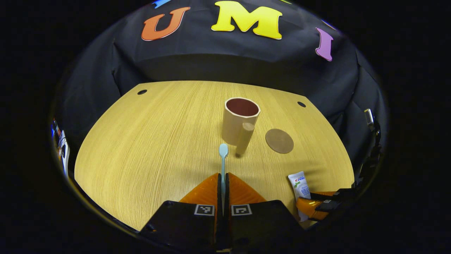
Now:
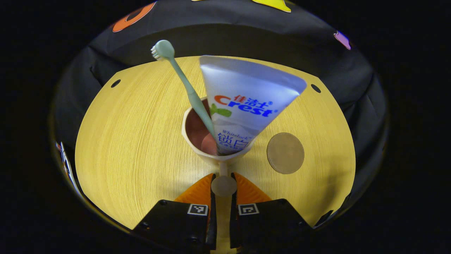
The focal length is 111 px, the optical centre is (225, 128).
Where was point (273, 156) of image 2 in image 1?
[273, 139]
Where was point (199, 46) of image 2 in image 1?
[217, 72]
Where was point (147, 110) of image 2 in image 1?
[176, 108]
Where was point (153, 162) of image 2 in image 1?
[178, 138]
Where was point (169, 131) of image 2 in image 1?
[196, 120]
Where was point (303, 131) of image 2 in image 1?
[294, 127]
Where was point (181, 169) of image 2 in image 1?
[203, 143]
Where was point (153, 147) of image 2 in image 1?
[180, 129]
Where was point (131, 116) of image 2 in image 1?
[161, 110]
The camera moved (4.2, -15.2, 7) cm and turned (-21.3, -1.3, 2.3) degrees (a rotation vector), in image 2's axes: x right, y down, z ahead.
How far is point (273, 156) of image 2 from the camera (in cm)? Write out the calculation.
Same point in image 1: (273, 139)
Lens distortion: too large to triangulate
Depth: about 22.3 cm
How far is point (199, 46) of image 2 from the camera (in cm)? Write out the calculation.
Same point in image 1: (217, 72)
Lens distortion: too large to triangulate
Depth: about 25.4 cm
